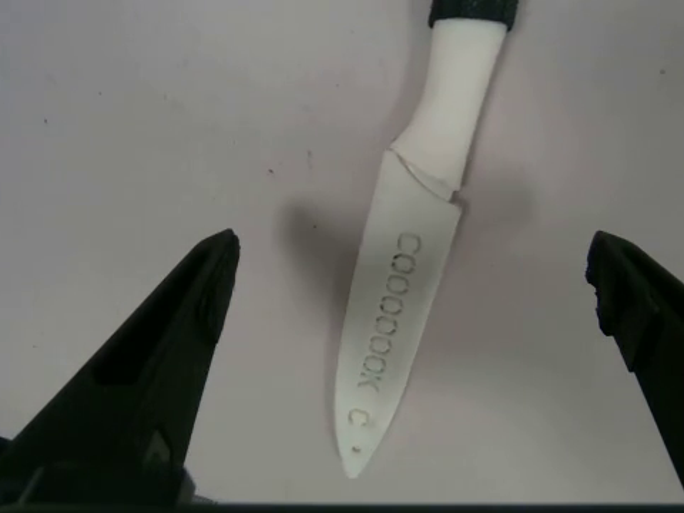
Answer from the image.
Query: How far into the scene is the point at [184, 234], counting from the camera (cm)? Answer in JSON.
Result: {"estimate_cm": 15.4}
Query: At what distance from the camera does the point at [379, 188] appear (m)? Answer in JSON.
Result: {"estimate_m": 0.135}
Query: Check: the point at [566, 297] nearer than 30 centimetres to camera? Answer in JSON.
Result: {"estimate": true}
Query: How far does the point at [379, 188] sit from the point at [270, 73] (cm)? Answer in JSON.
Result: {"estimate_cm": 4.7}
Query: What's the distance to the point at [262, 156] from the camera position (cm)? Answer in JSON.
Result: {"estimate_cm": 14.5}
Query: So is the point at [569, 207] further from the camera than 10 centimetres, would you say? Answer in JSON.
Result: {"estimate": true}
